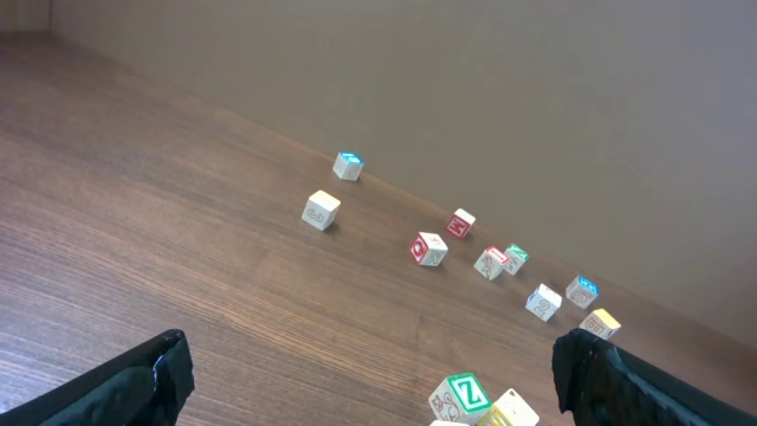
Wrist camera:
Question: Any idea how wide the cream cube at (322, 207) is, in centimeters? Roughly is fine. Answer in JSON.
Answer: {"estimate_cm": 3}

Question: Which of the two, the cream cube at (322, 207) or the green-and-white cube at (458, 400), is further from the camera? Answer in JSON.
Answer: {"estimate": "cream cube"}

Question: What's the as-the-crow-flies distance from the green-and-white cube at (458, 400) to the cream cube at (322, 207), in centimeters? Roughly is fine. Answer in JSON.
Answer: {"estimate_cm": 24}

